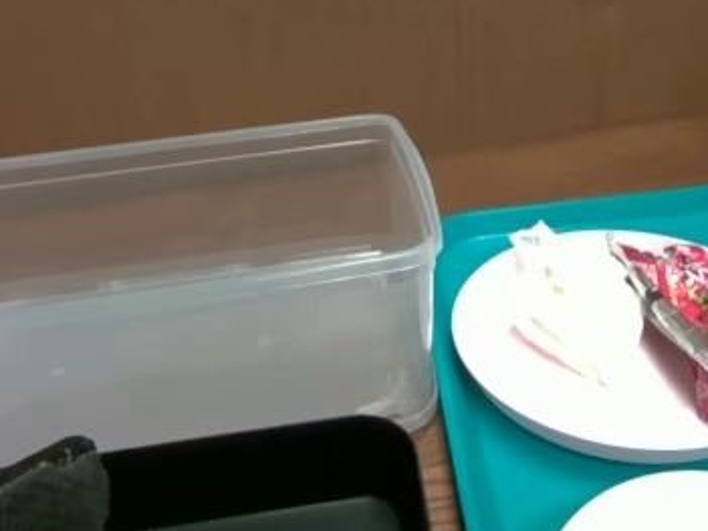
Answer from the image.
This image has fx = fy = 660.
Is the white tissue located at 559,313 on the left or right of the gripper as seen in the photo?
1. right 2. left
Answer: 1
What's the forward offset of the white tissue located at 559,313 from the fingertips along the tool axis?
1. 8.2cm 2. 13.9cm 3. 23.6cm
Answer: 3
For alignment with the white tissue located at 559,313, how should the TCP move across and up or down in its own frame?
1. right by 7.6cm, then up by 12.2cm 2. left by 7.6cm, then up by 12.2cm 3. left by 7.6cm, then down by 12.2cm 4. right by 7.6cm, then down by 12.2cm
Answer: 4
